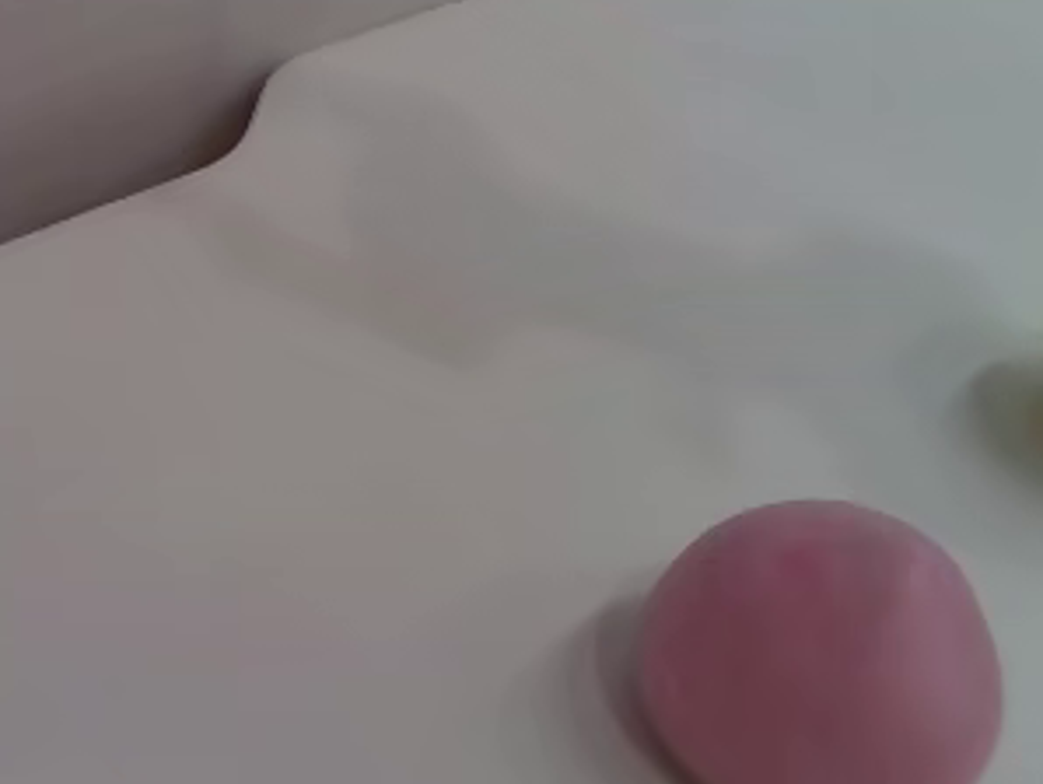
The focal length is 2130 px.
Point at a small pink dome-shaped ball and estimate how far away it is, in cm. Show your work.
Position in the image: (817, 642)
Endpoints: (642, 675), (999, 675)
Span in pixels = 999 - 642 = 357 px
Physical span ≈ 6.2 cm
Distance from the camera = focal length × physical span / span in pixels = 2130 × 6.2 / 357 = 37.0 cm
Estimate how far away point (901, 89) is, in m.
0.616
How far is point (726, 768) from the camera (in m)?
0.373
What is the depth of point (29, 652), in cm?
36.9
